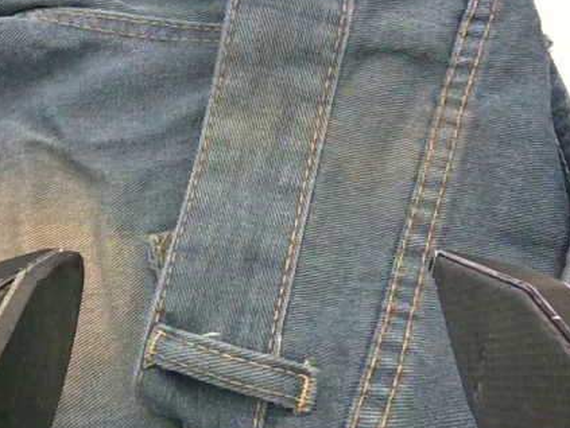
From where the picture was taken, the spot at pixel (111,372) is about 162 millimeters away.
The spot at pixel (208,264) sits 159 millimeters from the camera.
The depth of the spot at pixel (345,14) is 180 millimeters.
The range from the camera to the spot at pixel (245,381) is 148 millimeters.
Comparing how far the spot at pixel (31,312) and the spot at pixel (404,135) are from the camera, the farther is the spot at pixel (404,135).
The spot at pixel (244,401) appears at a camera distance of 149 millimeters.
